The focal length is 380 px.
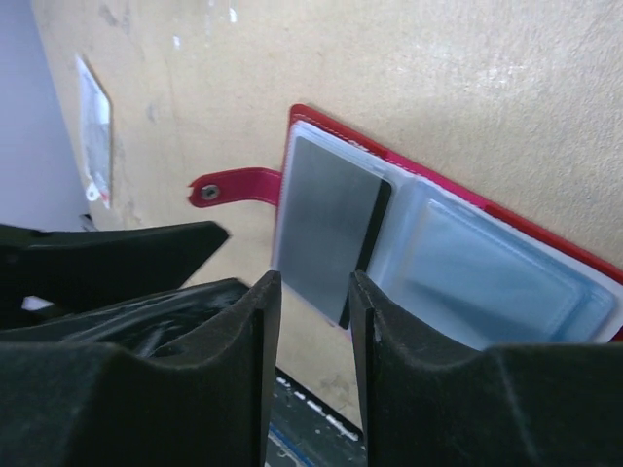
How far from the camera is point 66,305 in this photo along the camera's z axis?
17.4 cm

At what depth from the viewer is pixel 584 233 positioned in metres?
0.112

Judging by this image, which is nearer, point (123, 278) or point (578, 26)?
point (578, 26)

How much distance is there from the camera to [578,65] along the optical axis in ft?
0.332

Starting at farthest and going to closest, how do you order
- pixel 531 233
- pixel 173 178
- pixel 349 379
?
pixel 173 178
pixel 349 379
pixel 531 233

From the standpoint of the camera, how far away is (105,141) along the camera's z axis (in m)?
0.420

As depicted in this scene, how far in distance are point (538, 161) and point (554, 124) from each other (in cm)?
1.2

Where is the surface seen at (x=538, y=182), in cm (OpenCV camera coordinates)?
(6.8, -1.7, 11.7)

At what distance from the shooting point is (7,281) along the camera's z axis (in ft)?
0.519

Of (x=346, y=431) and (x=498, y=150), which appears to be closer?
(x=498, y=150)

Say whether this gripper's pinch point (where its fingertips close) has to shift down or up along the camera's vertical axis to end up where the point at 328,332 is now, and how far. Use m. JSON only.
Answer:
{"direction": "down", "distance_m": 0.039}

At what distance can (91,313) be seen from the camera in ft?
0.431

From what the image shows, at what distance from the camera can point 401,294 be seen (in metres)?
0.159

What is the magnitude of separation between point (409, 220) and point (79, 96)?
480 mm

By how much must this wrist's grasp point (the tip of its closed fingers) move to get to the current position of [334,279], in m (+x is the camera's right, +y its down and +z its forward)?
(0.009, 0.004, 0.038)

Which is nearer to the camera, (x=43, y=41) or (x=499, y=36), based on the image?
(x=499, y=36)

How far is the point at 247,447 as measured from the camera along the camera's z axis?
77 millimetres

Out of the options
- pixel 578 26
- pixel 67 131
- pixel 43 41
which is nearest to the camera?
pixel 578 26

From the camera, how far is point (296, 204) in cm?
19.2

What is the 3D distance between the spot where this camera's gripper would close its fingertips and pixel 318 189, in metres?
0.047

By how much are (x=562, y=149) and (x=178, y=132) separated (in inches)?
10.13

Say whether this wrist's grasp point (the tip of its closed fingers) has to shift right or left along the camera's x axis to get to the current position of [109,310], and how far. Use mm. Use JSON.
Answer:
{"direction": "left", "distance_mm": 71}

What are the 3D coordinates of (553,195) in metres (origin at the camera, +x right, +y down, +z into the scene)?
(0.071, -0.013, 0.115)

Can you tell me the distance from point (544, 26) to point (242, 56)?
149mm

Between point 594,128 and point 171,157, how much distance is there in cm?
28.7

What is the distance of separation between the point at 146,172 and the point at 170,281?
217 millimetres

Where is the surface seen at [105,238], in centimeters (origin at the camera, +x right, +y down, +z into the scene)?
(-9.5, 0.0, 17.0)
